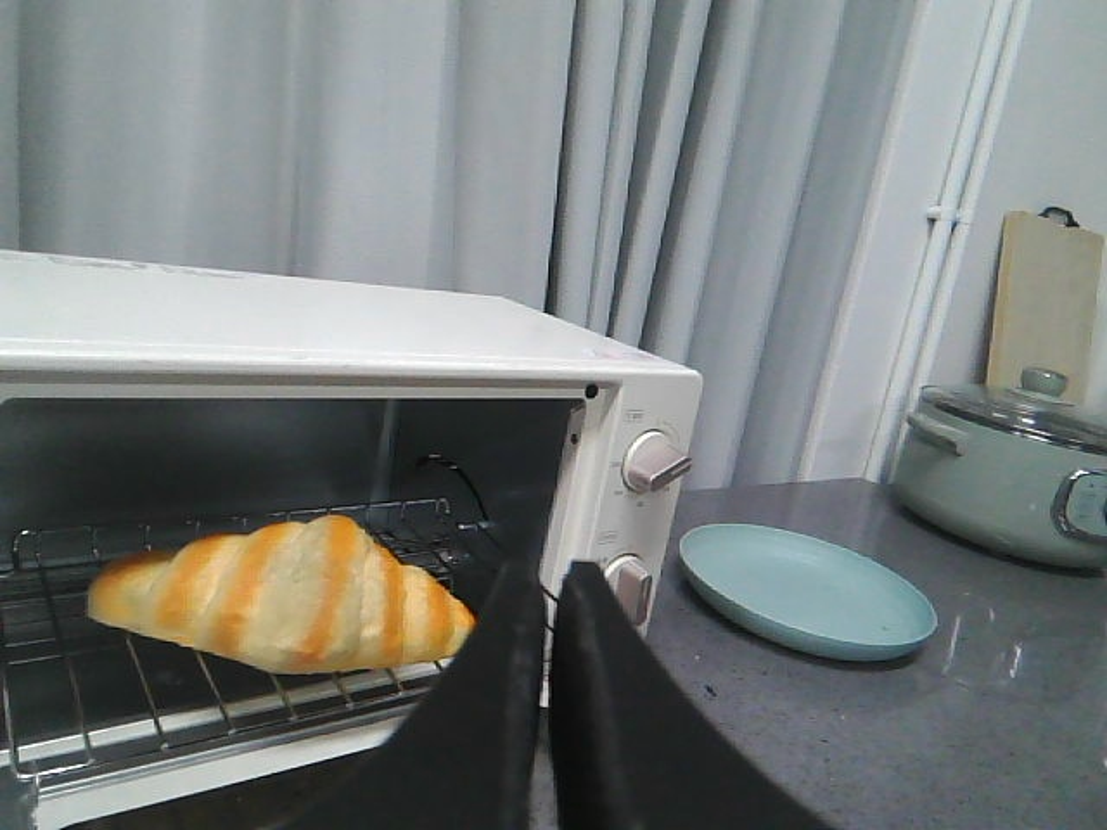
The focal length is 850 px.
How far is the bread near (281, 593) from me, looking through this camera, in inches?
Close to 13.3 inches.
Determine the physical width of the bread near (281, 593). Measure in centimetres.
My estimate is 6.3 centimetres.
